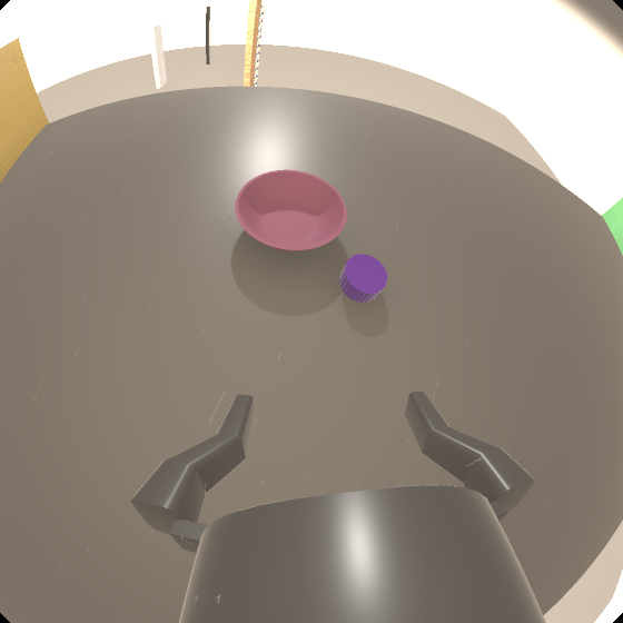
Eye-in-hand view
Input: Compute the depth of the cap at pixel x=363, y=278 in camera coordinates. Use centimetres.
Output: 22.3 centimetres
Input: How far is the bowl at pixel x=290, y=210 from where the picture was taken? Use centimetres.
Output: 25.6 centimetres
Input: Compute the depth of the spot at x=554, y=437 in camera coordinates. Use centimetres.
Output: 21.7 centimetres
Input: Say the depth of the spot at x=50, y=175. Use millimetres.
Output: 234 millimetres
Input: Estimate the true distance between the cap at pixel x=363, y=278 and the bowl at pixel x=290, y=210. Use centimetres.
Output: 10.3 centimetres
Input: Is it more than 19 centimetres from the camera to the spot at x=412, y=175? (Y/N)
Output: Y
